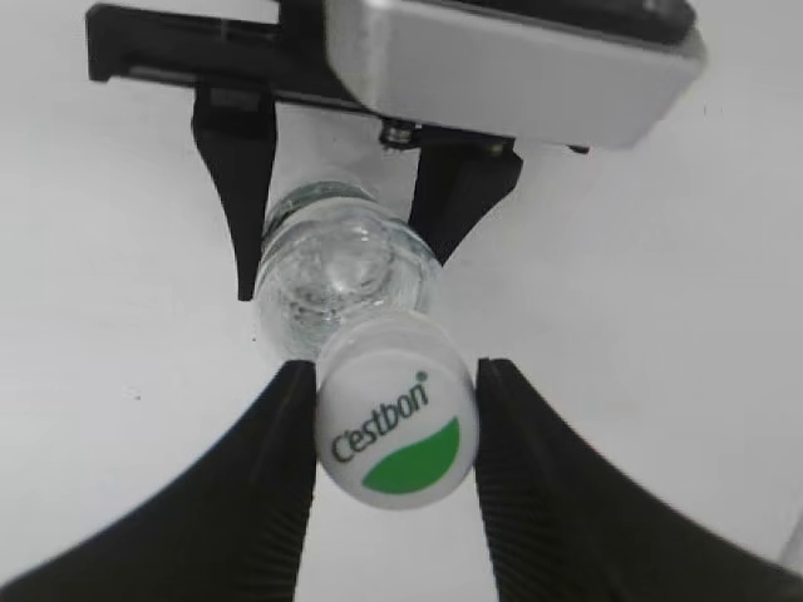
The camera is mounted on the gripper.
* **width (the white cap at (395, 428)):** 2.8 centimeters
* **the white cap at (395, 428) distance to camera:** 10.5 centimeters
